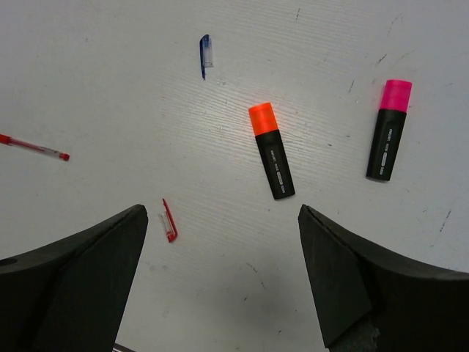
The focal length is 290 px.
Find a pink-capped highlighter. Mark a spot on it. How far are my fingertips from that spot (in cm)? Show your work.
Where the fingertips would meet: at (222, 212), depth ≈ 14.9 cm
Pink-capped highlighter: at (394, 103), depth ≈ 29.6 cm
Ahead = object depth - fingertip depth = 29.6 - 14.9 = 14.7 cm
Right of the fingertips ≈ 17.3 cm
Down from the fingertips ≈ -9.7 cm
Total distance = √(ahead² + right² + down²) = √(14.7² + 17.3² + (-9.7)²) = 24.7 cm
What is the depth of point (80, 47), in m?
0.362
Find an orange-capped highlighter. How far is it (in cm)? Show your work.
Pixel: (269, 143)
Edges: (258, 104), (285, 196)
Apparent span = √((285 - 258)² + (196 - 104)²) = 96 px
Real span ≈ 10.4 cm
Depth = focal length × real span / apparent span = 290 × 10.4 / 96 = 31.4 cm
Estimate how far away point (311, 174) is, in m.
0.319
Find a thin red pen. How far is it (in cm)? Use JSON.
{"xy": [5, 139], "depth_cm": 36.7}
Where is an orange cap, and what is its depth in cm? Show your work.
Pixel: (262, 117)
Edges: (258, 104), (266, 132)
Apparent span = √((266 - 258)² + (132 - 104)²) = 29 px
Real span ≈ 3.2 cm
Depth = focal length × real span / apparent span = 290 × 3.2 / 29 = 32.0 cm
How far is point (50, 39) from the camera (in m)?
0.368
